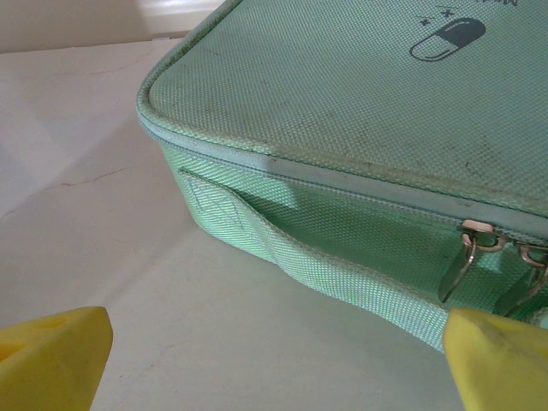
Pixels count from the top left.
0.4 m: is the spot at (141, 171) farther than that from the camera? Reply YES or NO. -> NO.
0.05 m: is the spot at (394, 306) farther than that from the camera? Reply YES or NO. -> YES.
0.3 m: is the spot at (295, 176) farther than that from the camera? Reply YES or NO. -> NO.
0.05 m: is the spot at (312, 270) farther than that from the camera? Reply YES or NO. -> YES.
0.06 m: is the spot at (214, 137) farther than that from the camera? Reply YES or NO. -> YES.
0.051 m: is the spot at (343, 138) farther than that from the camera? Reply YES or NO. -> YES.
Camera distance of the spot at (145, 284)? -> ~0.190 m.
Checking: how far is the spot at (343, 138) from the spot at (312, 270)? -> ~0.050 m.
